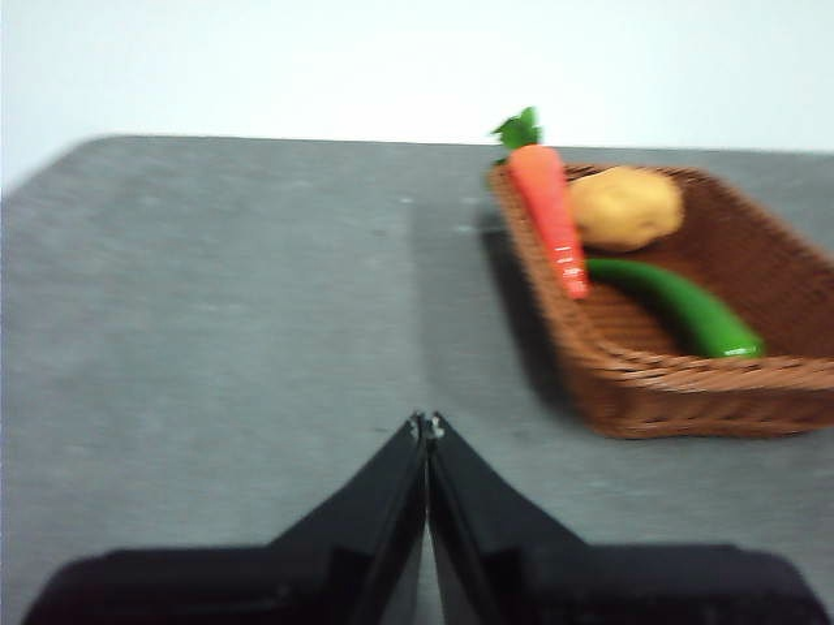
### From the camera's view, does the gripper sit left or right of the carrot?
left

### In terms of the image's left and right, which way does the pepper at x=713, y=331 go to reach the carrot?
left

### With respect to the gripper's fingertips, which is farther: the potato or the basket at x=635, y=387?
the potato

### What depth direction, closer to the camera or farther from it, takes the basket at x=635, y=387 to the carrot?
farther

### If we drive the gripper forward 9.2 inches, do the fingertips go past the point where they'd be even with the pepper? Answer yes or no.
yes

